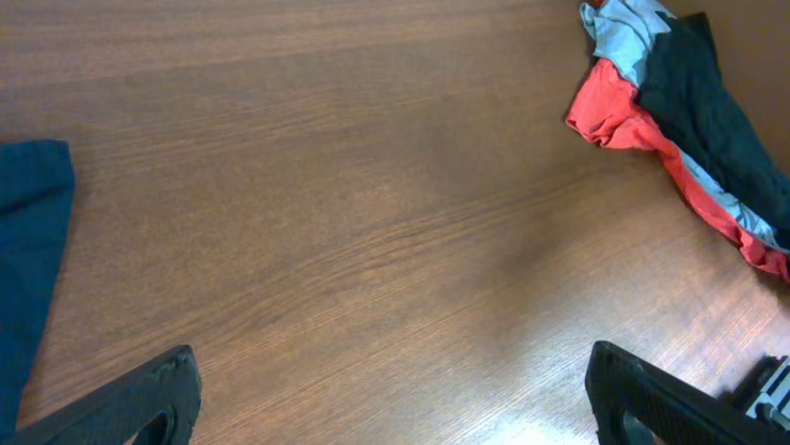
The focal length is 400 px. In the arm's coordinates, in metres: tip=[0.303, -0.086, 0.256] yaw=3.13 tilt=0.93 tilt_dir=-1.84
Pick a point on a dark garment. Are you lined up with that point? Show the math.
Dark garment: at (37, 174)
Going straight down, the gripper lands at: (284, 392)
Offset right in the picture ≈ -0.205 m
Offset up in the picture ≈ 0.147 m
Picture right, in the arm's axes = (cos(yaw), sin(yaw)) = (cos(3.13), sin(3.13)) = (-1.000, 0.012)
Picture up, in the arm's axes = (-sin(yaw), cos(yaw)) = (-0.012, -1.000)
Move = offset right × picture right + offset up × picture up = -0.205 × (-1.000, 0.012) + 0.147 × (-0.012, -1.000) = (0.203, -0.149) m
New position = tip + move = (0.303, -0.086) + (0.203, -0.149) = (0.506, -0.235) m
Length of the move = √(0.203² + (-0.149)²) = 0.252 m
Lined up (within 0.02 m)? 0.252 ≥ 0.02, so no
